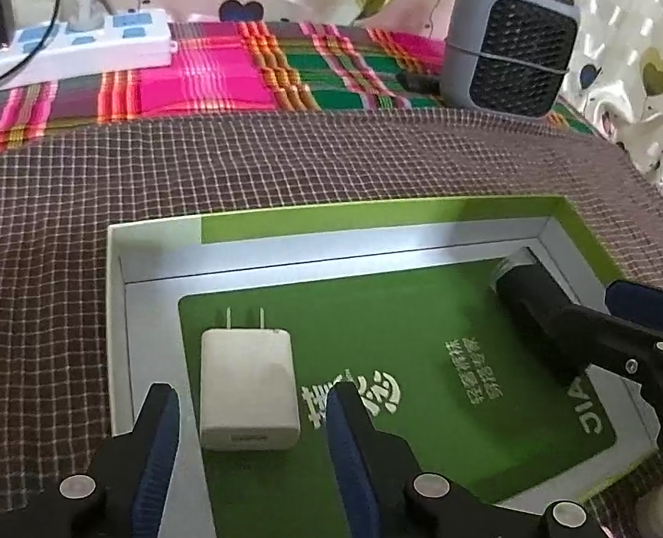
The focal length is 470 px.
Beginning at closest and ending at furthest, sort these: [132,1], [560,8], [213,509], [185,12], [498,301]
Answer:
[213,509], [498,301], [560,8], [132,1], [185,12]

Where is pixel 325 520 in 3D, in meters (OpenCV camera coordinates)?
(0.001, 0.084, 0.143)

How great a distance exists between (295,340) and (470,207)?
0.110m

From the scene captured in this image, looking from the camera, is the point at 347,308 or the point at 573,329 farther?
the point at 347,308

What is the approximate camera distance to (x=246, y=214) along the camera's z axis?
0.185 meters

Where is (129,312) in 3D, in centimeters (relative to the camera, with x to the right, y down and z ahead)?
(-8.2, 1.8, 17.9)

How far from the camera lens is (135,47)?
1.018ft

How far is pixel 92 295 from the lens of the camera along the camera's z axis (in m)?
0.180

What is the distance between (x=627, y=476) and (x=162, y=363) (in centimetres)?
21.8

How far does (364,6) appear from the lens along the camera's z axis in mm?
448

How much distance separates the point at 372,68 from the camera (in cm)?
39.8

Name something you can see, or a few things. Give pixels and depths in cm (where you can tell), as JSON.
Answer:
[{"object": "white power strip", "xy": [78, 58], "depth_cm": 29.5}, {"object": "shallow green-and-white box", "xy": [328, 233], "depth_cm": 20.7}, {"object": "white plug charger", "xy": [249, 392], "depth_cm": 14.7}, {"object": "small white cap", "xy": [662, 513]}]

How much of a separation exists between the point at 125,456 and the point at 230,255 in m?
0.123

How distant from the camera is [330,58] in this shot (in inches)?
15.48

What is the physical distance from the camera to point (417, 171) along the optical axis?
29.3 cm

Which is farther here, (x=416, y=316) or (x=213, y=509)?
(x=416, y=316)

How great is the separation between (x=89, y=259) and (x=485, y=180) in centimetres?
25.0

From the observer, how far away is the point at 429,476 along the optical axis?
8.1 cm
